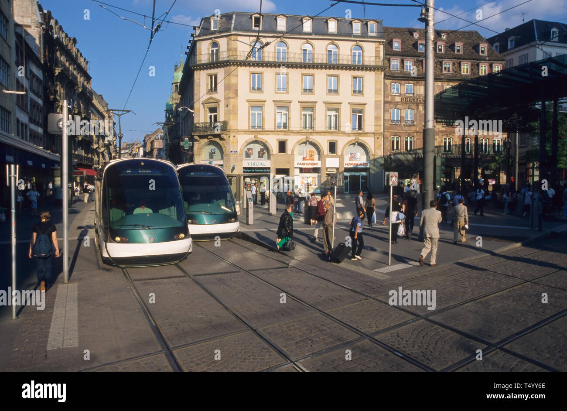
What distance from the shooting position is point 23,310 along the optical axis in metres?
8.07

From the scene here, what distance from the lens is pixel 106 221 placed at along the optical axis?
1138 centimetres

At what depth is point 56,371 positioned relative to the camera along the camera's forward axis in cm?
550

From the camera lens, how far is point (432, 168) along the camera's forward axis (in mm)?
15312

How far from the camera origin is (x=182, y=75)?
5750 centimetres

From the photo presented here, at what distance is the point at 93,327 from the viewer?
23.3 ft

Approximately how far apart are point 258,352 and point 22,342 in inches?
133

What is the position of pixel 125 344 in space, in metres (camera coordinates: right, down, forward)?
(-2.22, 1.95, 6.38)

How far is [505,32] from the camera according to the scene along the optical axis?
65.2 m

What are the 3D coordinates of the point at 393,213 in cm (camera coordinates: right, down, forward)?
(352, 26, 1462)

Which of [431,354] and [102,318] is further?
[102,318]

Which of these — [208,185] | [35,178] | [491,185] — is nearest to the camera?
[208,185]

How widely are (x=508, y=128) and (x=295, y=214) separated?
65.9 feet

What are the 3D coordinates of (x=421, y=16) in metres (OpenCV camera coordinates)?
(4.41, -6.05, 14.61)

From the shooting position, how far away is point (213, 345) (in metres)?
6.36

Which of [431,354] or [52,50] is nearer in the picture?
[431,354]

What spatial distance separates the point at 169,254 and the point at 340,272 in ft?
14.2

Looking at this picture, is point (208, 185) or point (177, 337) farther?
point (208, 185)

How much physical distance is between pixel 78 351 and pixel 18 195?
987 inches

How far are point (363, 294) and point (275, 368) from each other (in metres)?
4.13

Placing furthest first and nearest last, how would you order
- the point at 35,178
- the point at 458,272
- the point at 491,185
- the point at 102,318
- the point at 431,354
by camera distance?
the point at 491,185 → the point at 35,178 → the point at 458,272 → the point at 102,318 → the point at 431,354

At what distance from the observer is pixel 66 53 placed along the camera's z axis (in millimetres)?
56719

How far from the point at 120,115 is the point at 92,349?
38.8 meters
